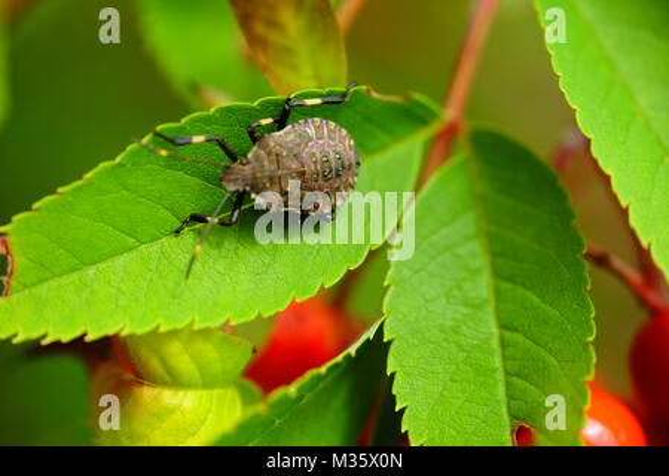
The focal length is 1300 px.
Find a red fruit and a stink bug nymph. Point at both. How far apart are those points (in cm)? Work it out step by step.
Red fruit: pixel (299, 342), depth ≈ 12.7 cm
Stink bug nymph: pixel (280, 162), depth ≈ 11.4 cm
Difference across the image ≈ 1.7 cm
Depth difference = 12.7 − 11.4 = 1.3 cm
Straight-line distance = √(difference across the image² + depth difference²) = √(1.7² + 1.3²) = 2.1 cm
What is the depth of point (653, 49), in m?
0.113
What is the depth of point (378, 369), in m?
0.114
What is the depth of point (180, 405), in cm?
10.6
